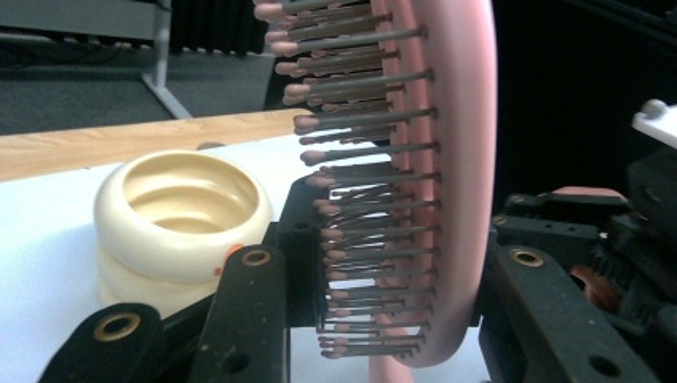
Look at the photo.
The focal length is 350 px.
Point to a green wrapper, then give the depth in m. I can't see the green wrapper here.
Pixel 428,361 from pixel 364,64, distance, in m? Roughly 0.073 m
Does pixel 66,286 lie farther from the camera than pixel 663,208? Yes
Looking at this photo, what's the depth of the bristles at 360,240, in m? Roughly 0.082 m
